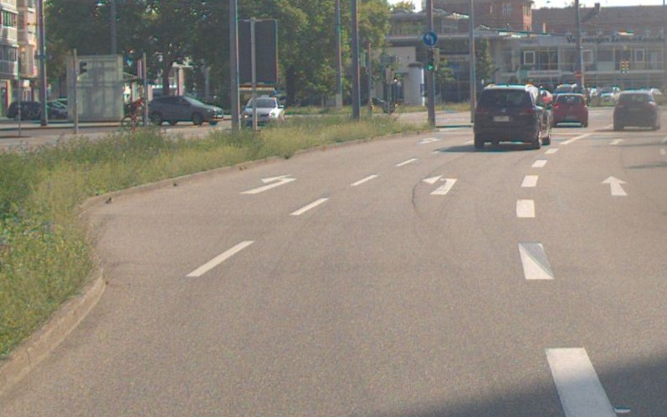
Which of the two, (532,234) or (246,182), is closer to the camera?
(532,234)

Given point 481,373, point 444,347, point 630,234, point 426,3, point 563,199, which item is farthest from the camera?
point 426,3

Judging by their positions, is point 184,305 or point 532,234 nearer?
point 184,305

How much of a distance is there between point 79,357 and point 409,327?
2.15 metres

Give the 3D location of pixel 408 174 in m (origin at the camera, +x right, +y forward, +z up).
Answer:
(1.45, 26.40, 0.61)

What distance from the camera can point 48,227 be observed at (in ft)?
43.0

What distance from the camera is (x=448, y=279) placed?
11.5 m

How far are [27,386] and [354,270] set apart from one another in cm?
500

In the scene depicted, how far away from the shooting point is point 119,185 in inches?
824

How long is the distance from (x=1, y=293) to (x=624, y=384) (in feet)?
12.8

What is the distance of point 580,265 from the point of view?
1235 centimetres

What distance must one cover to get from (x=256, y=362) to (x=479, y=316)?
2102mm

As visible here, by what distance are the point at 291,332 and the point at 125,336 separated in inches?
41.1

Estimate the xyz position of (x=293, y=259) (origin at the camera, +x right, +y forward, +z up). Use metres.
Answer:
(-0.37, 13.14, -0.46)

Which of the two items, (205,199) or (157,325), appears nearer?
(157,325)

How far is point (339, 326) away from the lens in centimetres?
928

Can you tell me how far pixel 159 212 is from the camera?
1846cm

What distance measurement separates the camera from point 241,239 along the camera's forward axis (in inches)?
592

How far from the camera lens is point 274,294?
1078 centimetres

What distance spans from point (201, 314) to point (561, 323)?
8.27ft

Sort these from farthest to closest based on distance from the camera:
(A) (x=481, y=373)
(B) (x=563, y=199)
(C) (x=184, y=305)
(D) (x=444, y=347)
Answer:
(B) (x=563, y=199) > (C) (x=184, y=305) > (D) (x=444, y=347) > (A) (x=481, y=373)

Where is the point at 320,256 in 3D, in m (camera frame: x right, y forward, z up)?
(-0.11, 13.37, -0.44)

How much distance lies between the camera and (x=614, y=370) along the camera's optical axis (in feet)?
25.0
